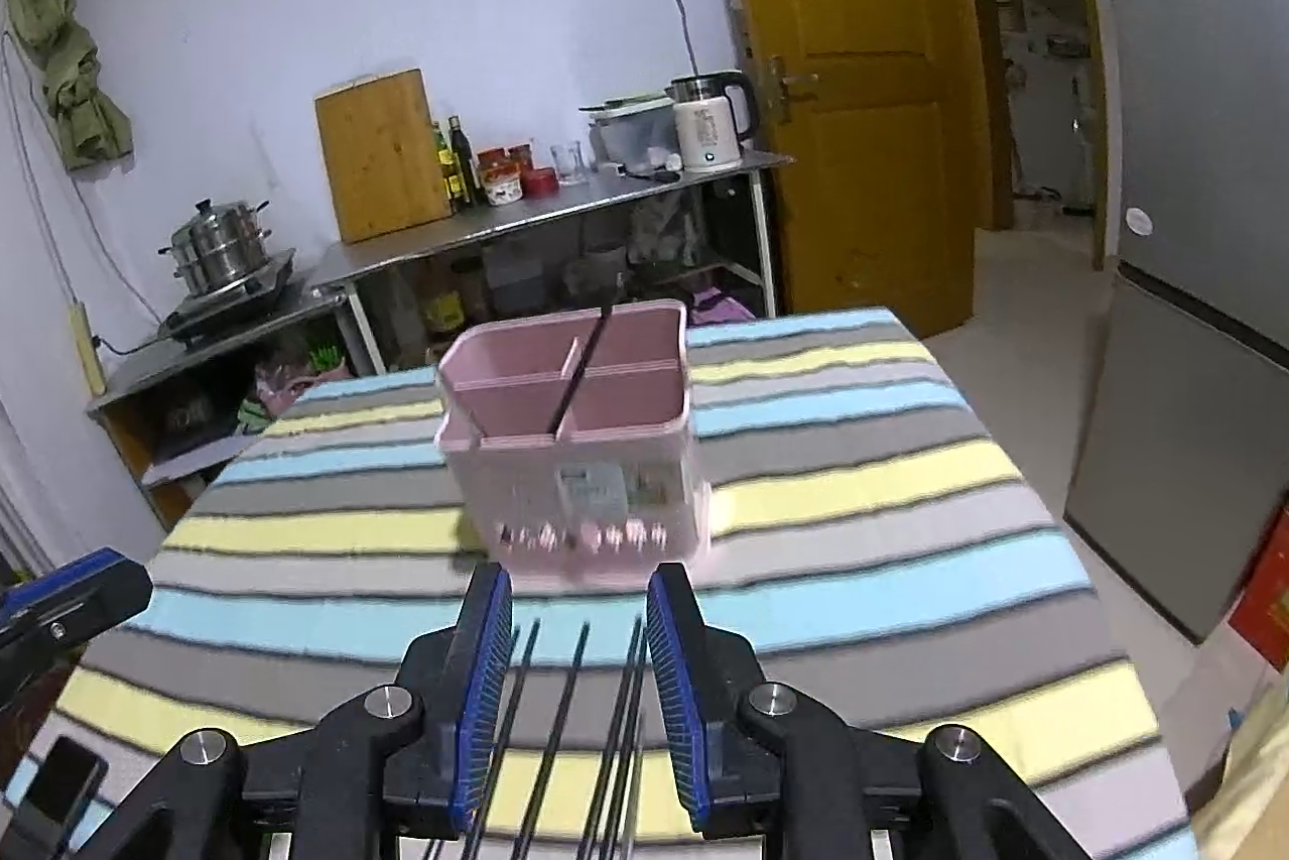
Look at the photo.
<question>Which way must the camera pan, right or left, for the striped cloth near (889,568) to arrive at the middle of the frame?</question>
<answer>Right.</answer>
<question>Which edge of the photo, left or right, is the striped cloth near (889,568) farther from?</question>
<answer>Left.</answer>
